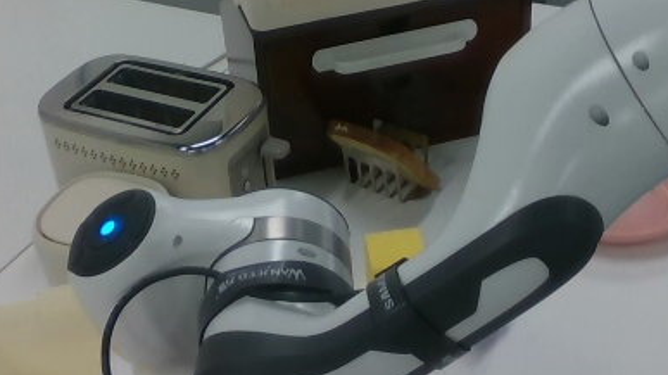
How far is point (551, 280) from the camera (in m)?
0.559
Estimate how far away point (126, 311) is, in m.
0.652
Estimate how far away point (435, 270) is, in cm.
55.6
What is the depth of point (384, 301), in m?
0.565
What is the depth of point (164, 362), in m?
0.684
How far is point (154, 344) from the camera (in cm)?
67.1
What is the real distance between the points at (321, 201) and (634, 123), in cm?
22.1
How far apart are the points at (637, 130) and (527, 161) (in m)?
0.058
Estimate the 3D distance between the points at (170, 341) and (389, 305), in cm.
17.6
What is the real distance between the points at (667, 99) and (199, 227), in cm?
28.7
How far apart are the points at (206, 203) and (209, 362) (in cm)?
11.1
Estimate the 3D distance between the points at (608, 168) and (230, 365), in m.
0.232
